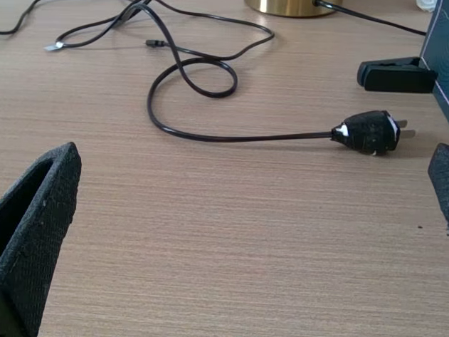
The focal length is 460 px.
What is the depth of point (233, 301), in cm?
21.9
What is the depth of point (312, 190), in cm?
28.3
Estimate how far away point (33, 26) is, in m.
0.483
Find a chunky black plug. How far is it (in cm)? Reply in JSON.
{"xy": [371, 132], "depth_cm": 29.7}
